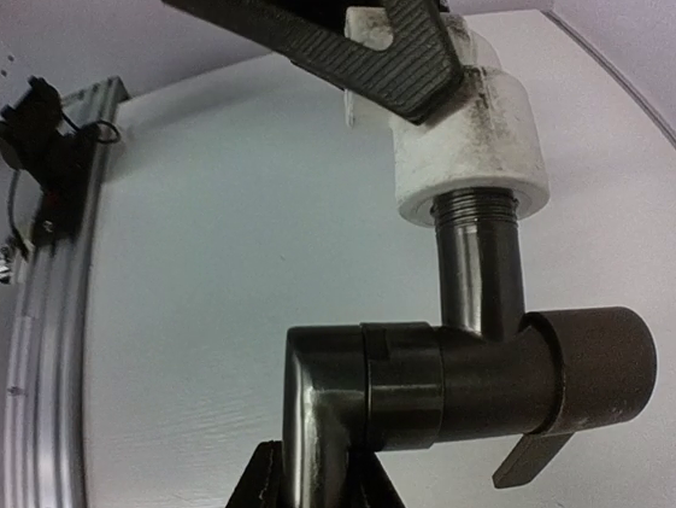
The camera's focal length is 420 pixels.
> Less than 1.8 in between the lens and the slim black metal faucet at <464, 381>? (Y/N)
N
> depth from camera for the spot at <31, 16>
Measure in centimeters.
~41.4 cm
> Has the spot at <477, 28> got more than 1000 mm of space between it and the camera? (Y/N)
N
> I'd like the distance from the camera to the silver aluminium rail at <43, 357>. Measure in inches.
~13.1 in
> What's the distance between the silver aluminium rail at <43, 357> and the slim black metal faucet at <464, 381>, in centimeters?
~41.6 cm
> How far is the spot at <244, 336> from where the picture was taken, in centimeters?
~33.9 cm
